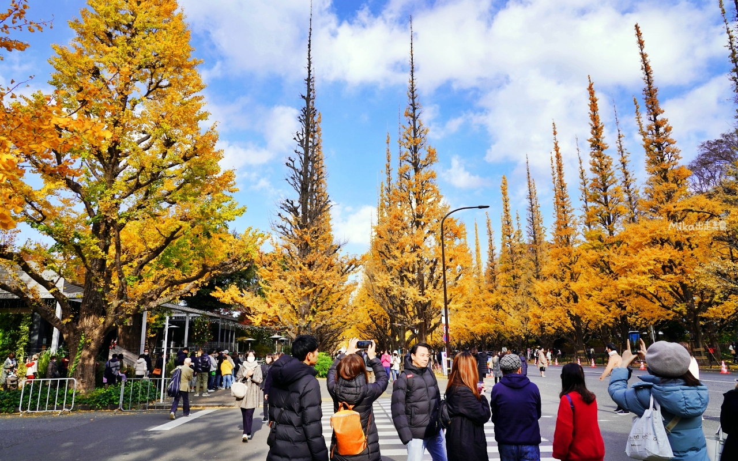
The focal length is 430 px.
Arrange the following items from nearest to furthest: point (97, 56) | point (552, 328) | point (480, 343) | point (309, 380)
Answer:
point (309, 380), point (97, 56), point (552, 328), point (480, 343)

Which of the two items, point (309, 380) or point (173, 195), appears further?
point (173, 195)

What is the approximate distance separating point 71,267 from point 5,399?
3914 mm

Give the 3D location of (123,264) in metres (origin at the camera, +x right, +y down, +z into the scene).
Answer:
(-8.24, 1.13, 14.44)

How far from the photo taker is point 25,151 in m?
5.87

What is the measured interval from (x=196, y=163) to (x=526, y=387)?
39.4 ft

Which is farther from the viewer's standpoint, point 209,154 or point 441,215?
point 441,215

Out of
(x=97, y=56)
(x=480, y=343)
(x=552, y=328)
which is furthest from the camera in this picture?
(x=480, y=343)

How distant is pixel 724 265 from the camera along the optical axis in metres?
19.5

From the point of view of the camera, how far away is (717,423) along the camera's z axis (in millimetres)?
8570

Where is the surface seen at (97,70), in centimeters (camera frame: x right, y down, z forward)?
(-845, -497, 1339)

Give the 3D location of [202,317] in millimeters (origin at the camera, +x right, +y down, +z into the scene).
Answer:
(-9906, 5150, 25562)

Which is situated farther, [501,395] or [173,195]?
[173,195]

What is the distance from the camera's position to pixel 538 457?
3.81 meters

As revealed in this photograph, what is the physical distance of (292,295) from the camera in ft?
69.5

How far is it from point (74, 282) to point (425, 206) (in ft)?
58.4

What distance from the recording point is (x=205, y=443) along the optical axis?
7938 millimetres

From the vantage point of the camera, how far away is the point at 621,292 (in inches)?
1137

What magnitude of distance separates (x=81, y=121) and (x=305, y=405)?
5103 millimetres

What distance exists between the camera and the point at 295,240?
22.3 metres

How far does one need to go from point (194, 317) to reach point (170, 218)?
1251 cm

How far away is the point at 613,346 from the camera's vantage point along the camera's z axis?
4863 millimetres

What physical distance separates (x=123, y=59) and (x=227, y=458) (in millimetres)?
11967
